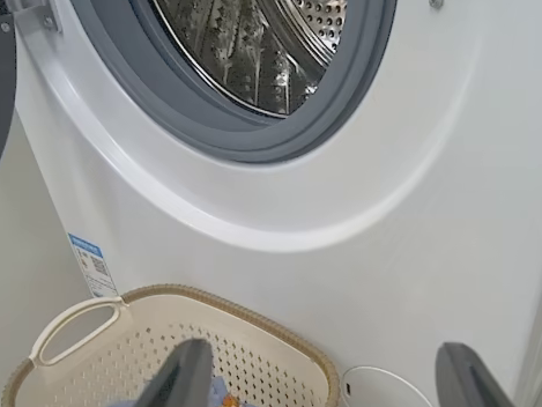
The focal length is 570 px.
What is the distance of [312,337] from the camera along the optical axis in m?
0.516

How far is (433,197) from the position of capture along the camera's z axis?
0.362m

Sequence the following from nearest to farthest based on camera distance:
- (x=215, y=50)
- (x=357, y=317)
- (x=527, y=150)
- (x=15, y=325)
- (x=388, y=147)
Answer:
(x=527, y=150)
(x=388, y=147)
(x=357, y=317)
(x=215, y=50)
(x=15, y=325)

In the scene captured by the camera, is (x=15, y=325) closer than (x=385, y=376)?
No

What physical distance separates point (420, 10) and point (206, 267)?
12.92 inches

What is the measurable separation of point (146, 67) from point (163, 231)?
0.159m

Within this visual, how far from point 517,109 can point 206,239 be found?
320 mm

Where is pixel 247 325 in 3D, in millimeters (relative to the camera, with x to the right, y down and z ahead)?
(-22, 120, 555)

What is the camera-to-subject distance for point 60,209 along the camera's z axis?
70.3 centimetres

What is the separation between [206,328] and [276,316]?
0.319ft

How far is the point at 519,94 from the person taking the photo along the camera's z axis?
30.0 cm

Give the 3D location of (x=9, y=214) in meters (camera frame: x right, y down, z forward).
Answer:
(-0.469, 0.021, 1.055)

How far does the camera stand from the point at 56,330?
54.4 centimetres

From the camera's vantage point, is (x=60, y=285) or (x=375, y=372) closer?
(x=375, y=372)

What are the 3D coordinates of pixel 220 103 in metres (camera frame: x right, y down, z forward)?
(-0.045, -0.089, 0.531)

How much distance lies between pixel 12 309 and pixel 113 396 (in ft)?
0.970

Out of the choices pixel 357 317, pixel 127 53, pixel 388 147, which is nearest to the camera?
pixel 388 147

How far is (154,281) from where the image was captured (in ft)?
2.127

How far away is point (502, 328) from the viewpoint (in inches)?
14.78

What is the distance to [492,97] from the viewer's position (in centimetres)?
31.0

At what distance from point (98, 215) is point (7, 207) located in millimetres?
520

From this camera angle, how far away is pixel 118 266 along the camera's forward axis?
68.7 centimetres

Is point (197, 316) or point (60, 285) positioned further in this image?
point (60, 285)
